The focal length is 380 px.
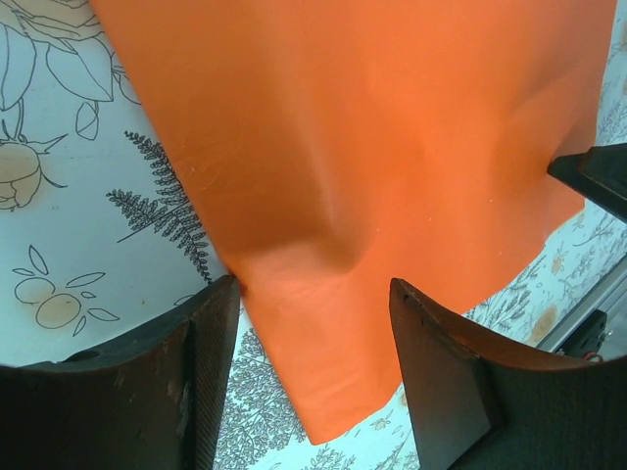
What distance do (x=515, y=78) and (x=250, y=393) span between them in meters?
0.208

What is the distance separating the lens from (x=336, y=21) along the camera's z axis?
0.133m

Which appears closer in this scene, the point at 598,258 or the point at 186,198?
the point at 186,198

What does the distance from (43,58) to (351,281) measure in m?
0.138

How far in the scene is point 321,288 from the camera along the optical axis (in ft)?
0.560

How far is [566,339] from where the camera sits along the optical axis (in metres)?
0.394

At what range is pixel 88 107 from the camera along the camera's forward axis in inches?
4.16

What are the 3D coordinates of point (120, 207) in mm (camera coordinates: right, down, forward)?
(-59, -9, 120)

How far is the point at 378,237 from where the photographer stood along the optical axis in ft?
0.600

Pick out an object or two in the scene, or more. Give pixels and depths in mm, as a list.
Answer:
- paper (372,127): 159 mm

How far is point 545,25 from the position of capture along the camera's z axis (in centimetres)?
19.7

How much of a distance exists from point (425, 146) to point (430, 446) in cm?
12.9

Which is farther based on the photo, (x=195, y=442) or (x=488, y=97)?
(x=488, y=97)

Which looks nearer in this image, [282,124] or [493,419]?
[493,419]

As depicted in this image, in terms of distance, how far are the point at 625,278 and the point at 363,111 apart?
45.7 centimetres

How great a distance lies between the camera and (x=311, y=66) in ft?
0.439

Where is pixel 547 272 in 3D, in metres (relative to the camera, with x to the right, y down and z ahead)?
(0.196, 0.031, 0.315)

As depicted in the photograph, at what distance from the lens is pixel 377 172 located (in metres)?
0.169
